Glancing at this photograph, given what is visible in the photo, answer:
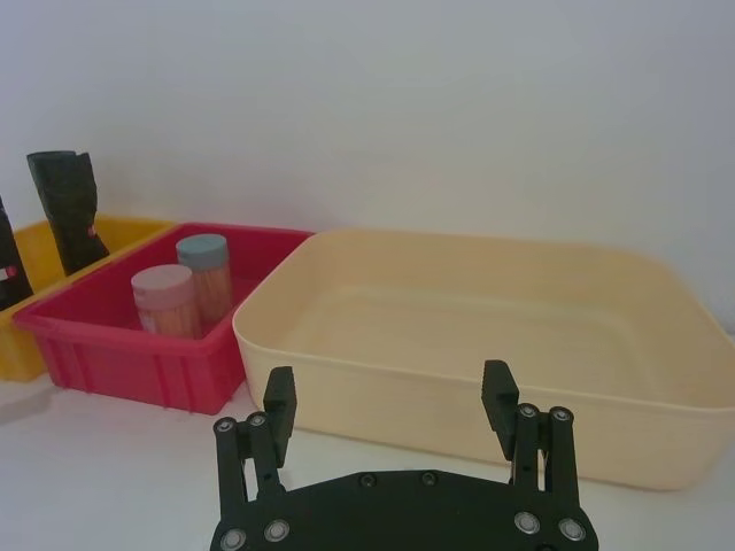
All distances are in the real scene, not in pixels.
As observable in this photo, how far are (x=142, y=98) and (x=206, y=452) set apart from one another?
0.429 metres

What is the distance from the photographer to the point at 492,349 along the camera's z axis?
0.437 meters

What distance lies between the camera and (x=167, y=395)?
353mm

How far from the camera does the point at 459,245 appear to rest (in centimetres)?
50.0

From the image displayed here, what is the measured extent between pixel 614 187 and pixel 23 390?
571 mm

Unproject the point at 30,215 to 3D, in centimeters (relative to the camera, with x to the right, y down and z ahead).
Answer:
(-51.4, -9.2, 67.8)

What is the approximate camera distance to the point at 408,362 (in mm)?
424

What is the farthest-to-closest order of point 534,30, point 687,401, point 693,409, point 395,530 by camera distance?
point 534,30 → point 687,401 → point 693,409 → point 395,530

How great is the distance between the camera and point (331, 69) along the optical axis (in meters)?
0.464

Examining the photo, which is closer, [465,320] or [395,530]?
[395,530]

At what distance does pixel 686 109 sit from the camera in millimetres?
396

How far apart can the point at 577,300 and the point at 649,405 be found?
9.84 inches

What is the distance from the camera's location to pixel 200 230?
565 mm

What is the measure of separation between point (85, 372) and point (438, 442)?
11.05 inches

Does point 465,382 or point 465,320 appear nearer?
point 465,382

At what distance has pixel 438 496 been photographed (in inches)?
4.22

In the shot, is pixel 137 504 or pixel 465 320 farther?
pixel 465 320

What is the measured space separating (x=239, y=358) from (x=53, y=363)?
147 mm

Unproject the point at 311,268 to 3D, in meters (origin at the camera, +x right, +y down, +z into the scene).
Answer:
(-0.061, -0.008, 0.480)

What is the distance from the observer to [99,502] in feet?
0.949

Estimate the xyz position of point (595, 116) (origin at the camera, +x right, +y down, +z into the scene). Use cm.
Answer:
(21.3, -15.0, 42.3)

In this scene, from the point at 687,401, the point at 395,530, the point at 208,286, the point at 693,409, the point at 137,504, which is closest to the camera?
the point at 395,530

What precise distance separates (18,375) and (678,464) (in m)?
0.498
